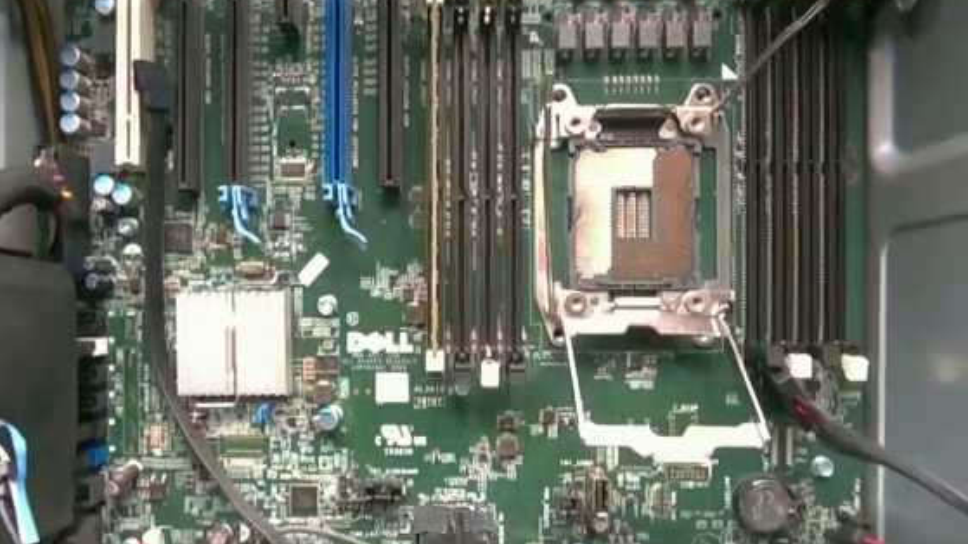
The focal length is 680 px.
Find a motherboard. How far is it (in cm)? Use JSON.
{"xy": [515, 172], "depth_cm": 27.0}
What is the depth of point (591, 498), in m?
0.262
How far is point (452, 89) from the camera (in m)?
0.273
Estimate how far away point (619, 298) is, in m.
0.265
